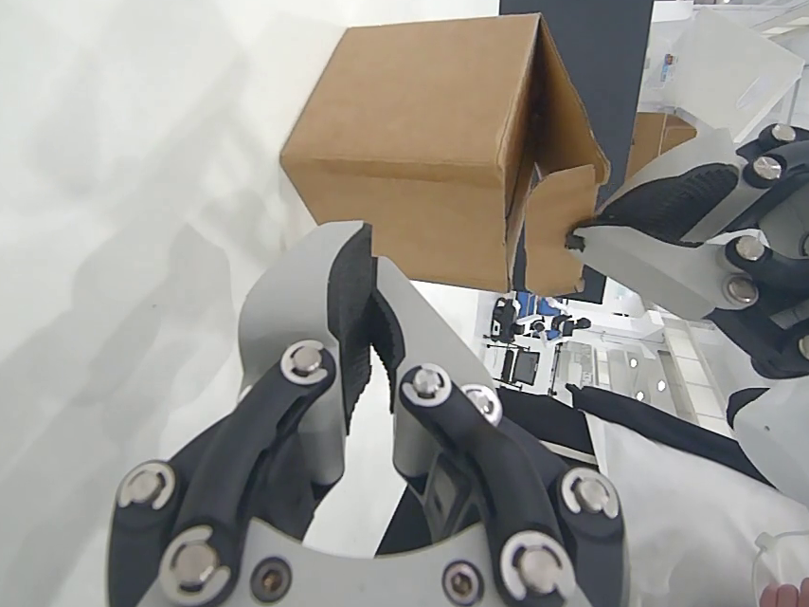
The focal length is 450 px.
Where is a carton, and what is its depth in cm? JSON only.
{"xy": [418, 139], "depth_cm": 15.4}
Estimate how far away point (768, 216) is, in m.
0.162
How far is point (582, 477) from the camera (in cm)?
7.2
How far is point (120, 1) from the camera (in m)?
0.103
